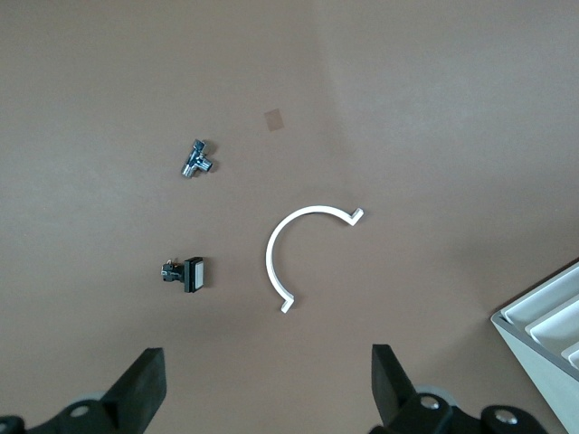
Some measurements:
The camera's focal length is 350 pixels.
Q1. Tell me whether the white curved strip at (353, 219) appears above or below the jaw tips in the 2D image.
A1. Above

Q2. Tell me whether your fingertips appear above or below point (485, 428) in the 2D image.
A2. Above

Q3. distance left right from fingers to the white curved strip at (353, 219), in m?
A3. Right: 0.102 m

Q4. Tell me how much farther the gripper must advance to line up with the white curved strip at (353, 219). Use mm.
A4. About 371 mm

